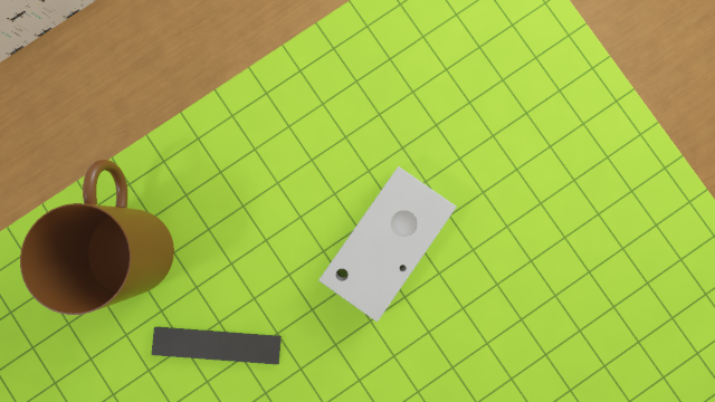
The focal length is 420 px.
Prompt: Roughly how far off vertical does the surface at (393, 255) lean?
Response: 90°

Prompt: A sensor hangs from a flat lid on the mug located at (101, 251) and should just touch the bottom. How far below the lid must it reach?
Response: 0.08 m

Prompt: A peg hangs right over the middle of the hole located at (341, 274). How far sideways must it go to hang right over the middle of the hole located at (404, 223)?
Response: 0.08 m

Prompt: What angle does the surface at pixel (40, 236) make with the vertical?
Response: 1°

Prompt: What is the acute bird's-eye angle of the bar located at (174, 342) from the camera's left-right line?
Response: 4°

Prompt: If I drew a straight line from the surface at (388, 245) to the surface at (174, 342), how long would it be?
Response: 0.23 m

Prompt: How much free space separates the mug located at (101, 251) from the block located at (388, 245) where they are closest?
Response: 0.15 m

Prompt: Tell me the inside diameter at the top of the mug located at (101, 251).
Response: 0.09 m

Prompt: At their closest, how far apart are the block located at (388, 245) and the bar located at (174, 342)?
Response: 0.07 m

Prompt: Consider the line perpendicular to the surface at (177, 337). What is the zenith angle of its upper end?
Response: 0°

